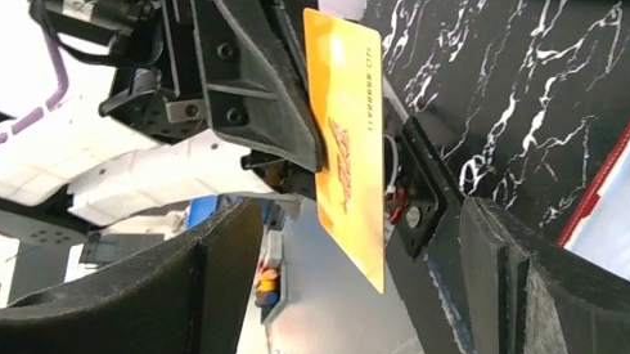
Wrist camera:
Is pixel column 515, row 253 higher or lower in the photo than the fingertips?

In the photo, pixel column 515, row 253 appears lower than the fingertips.

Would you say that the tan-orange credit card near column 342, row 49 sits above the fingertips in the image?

Yes.

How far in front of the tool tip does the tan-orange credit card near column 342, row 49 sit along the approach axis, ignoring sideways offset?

38 millimeters or so.

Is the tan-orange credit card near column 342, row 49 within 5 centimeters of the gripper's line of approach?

Yes

